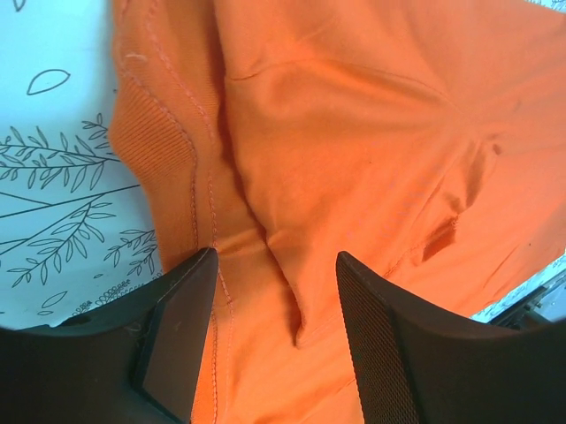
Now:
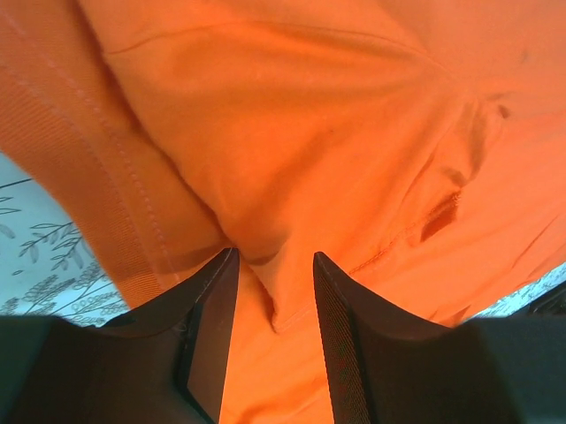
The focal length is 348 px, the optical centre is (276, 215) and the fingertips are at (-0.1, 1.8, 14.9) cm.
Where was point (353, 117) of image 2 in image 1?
[387, 150]
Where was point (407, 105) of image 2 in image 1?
[430, 140]
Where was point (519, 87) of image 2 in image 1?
[510, 130]
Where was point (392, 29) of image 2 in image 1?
[428, 76]
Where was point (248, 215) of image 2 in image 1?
[291, 233]
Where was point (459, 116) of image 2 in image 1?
[464, 151]
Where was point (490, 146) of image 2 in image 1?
[486, 178]
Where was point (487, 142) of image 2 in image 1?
[485, 175]
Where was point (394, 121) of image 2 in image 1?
[417, 155]
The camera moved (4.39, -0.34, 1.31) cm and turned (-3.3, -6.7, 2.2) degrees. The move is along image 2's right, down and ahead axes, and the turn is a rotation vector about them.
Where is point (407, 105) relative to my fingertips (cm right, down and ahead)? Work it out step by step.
In image 1: (430, 140)
Lens distortion: small
Without the rotation = (430, 140) rotated by (3.3, 6.7, -2.2) degrees = (481, 106)
Disparity in x = 481 - 407 = 74 px
Pixels from centre = 481 - 276 = 205 px
Depth = (focal length * move right - pixels from centre * move ahead) / disparity = (348 * 4.39 - 205 * 1.31) / 74 = (1527.72 - 268.55) / 74 = 1259.17 / 74 = 17.0 cm
Right of the camera = (x - centre x) * depth / focal length = (407 - 276) * 17.0 / 348 = 6.4 cm
Down from the camera = (y - centre y) * depth / focal length = (105 - 215) * 17.0 / 348 = -5.4 cm
From the fingertips = (right, down, depth) - fingertips = (6.4, -5.4, 17.0) - (-0.1, 1.8, 14.9) = (6.5, -7.2, 2.1) cm
Between the fingers? no
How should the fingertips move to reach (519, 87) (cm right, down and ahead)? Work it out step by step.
In image 1: (510, 130)
Lens distortion: small
Without the rotation = (510, 130) rotated by (3.3, 6.7, -2.2) degrees = (575, 88)
Disparity in x = 575 - 519 = 56 px
Pixels from centre = 575 - 276 = 299 px
Depth = (focal length * move right - pixels from centre * move ahead) / disparity = (348 * 4.39 - 299 * 1.31) / 56 = (1527.72 - 391.69) / 56 = 1136.03 / 56 = 20.3 cm
Right of the camera: about 14.4 cm
Down from the camera: about -7.6 cm
From the fingertips = (right, down, depth) - fingertips = (14.4, -7.6, 20.3) - (-0.1, 1.8, 14.9) = (14.5, -9.4, 5.4) cm
Between the fingers? no
